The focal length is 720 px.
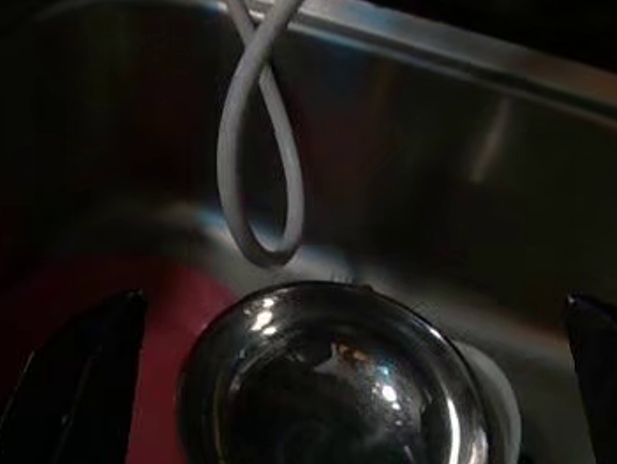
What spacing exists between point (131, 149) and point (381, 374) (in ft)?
0.754

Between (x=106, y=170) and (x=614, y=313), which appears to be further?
(x=106, y=170)

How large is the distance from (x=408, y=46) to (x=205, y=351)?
0.214m

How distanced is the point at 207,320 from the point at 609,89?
0.946 ft

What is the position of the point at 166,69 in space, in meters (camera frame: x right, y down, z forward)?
(-0.093, -0.106, 0.456)

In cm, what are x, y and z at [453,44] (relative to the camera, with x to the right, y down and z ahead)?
(8.6, -11.1, 41.6)

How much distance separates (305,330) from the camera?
416 millimetres

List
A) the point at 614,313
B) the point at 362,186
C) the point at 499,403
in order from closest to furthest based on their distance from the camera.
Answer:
the point at 614,313 < the point at 499,403 < the point at 362,186

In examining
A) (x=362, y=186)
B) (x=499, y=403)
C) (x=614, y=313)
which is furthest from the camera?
(x=362, y=186)

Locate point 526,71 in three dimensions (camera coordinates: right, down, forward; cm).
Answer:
(12.6, -9.3, 40.6)

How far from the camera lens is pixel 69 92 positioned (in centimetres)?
43.6

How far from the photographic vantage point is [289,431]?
0.396 m

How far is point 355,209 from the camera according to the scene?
1.594 ft

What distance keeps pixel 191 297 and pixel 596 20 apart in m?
0.311

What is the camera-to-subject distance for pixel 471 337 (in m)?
0.491

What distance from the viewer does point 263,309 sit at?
0.415m

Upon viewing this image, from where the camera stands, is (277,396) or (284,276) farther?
(284,276)

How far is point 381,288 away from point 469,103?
153 mm

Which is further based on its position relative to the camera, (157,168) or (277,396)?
(157,168)

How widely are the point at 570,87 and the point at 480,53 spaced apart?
0.054 metres

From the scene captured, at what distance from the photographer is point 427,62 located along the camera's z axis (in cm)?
41.5

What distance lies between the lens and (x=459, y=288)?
19.40 inches

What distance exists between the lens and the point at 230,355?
40.0 cm
